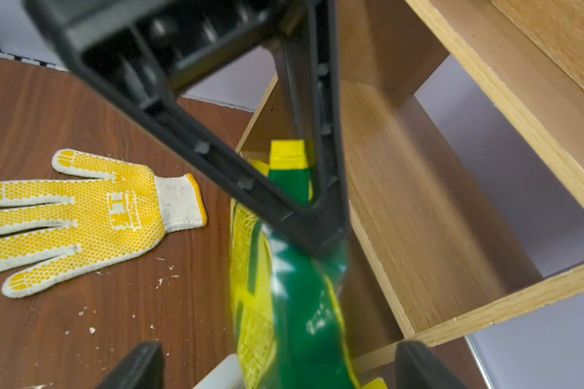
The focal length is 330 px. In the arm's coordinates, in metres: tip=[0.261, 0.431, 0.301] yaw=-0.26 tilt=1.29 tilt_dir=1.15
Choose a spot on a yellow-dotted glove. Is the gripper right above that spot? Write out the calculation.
Yellow-dotted glove: pixel (109, 217)
Going straight down, the gripper lands: below the picture
Error right in the picture ≈ -0.066 m
Error up in the picture ≈ 0.210 m
Picture right, in the arm's axes = (cos(yaw), sin(yaw)) = (cos(-0.26), sin(-0.26)) = (0.966, -0.257)
Picture up, in the arm's axes = (-sin(yaw), cos(yaw)) = (0.257, 0.966)
Move = error right × picture right + error up × picture up = -0.066 × (0.966, -0.257) + 0.210 × (0.257, 0.966) = (-0.010, 0.220) m
Goal = tip + move = (0.261, 0.431) + (-0.010, 0.220) = (0.251, 0.651) m
Length of the move = √((-0.010)² + 0.220²) = 0.220 m
Lined up (within 0.02 m)? 0.220 ≥ 0.02, so no
